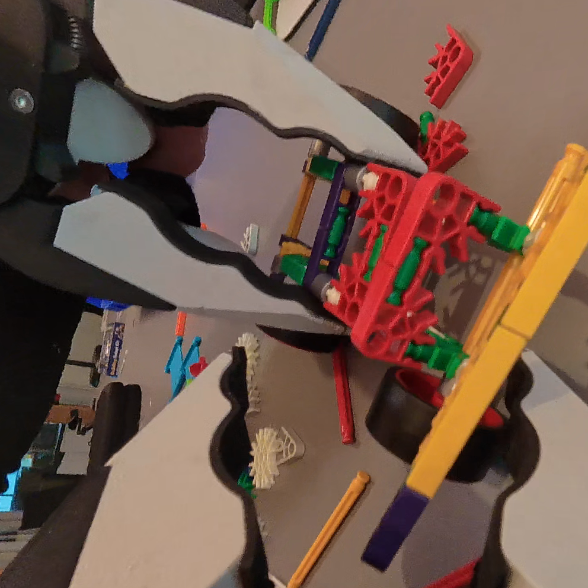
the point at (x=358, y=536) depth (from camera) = 19.6 centimeters
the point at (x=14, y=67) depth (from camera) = 15.8 centimeters
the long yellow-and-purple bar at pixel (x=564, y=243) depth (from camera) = 7.7 centimeters
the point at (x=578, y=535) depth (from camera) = 6.2 centimeters
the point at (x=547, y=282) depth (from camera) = 7.8 centimeters
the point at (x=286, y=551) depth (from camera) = 24.9 centimeters
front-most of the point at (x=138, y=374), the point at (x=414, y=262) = the point at (x=414, y=262)
